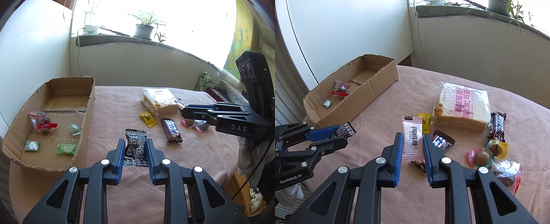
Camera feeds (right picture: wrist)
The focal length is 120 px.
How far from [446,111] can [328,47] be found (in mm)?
420

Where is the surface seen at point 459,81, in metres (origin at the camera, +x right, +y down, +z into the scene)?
(0.128, -0.080, 0.312)

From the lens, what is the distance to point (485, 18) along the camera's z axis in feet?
1.275

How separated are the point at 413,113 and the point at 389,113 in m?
0.055

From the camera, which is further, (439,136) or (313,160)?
(439,136)

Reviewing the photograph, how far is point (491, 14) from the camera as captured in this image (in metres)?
0.350

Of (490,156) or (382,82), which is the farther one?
(382,82)

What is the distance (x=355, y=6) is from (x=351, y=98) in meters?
0.394

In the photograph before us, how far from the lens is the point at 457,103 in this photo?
216mm

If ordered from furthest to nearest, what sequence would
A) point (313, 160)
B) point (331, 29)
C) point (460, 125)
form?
point (331, 29) → point (460, 125) → point (313, 160)

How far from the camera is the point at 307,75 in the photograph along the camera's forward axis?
273 millimetres

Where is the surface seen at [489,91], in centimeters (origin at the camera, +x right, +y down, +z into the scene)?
(20.1, -5.1, 27.5)

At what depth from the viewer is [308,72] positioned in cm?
27.2

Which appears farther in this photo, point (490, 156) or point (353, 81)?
point (353, 81)

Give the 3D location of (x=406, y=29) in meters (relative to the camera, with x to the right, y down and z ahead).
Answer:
(-0.039, -0.486, 0.617)

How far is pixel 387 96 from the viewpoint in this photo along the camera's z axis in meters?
0.309

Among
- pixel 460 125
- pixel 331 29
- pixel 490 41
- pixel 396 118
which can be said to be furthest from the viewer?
pixel 490 41

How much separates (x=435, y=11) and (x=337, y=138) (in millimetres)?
710

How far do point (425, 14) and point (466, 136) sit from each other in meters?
0.668

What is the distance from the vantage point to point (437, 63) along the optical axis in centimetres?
71.6

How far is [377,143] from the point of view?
0.726 ft

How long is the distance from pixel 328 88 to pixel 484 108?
0.423 m

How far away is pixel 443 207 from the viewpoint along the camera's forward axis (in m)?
0.137
